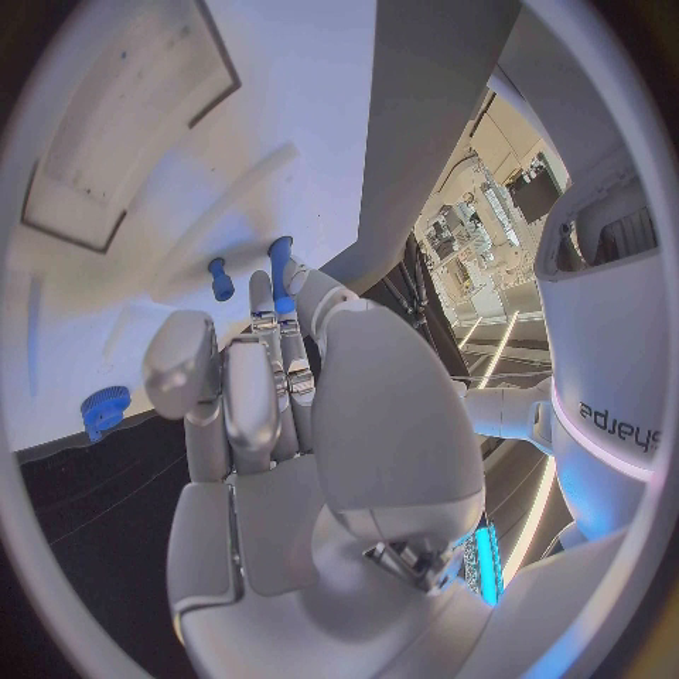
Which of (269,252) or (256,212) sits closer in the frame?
(256,212)

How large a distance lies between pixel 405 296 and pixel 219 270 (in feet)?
2.27

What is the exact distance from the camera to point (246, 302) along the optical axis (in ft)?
0.60

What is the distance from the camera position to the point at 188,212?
0.07 m

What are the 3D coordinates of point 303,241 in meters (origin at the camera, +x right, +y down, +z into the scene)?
(-0.027, -0.070, 0.161)

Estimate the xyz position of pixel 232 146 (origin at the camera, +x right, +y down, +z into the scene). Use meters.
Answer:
(-0.043, -0.066, 0.058)

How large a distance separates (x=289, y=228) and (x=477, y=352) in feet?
15.46

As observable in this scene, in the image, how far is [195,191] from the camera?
63mm

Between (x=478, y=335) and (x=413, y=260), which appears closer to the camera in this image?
(x=413, y=260)

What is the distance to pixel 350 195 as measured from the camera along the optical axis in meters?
0.15

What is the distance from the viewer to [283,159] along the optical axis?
0.266 feet

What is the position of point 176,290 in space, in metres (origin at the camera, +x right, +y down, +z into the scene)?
(-0.104, -0.025, 0.099)

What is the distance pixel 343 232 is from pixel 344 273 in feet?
0.45

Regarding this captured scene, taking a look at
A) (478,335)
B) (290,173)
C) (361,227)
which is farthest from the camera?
(478,335)

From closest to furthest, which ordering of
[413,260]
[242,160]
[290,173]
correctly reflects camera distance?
[242,160], [290,173], [413,260]

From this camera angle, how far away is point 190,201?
0.211 ft

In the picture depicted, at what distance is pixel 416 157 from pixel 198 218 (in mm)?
191

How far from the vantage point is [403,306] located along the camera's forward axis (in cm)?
66.3

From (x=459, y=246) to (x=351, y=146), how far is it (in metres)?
3.81

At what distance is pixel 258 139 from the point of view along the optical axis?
0.06 m

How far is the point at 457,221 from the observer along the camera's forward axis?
9.044ft

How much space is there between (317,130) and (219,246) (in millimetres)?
78

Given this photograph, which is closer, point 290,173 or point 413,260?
point 290,173
